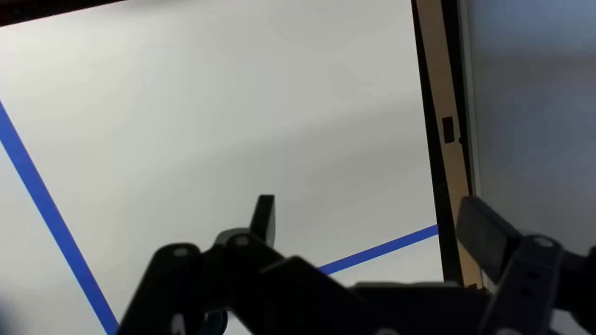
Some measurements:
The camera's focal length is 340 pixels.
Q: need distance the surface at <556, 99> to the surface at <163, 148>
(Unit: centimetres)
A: From the surface at <556, 99> to the surface at <163, 148> it is 60.7 cm.
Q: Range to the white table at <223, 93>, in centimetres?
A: Seen from the camera, the white table at <223, 93> lies at a depth of 51.9 cm.
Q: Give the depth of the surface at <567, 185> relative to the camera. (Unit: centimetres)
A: The depth of the surface at <567, 185> is 56.2 cm.
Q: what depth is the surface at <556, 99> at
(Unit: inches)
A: The camera is separated from the surface at <556, 99> by 20.7 in.
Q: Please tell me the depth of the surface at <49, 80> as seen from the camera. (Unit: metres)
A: Relative to the camera, the surface at <49, 80> sits at a depth of 0.464 m.
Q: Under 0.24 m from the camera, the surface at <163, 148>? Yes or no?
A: no
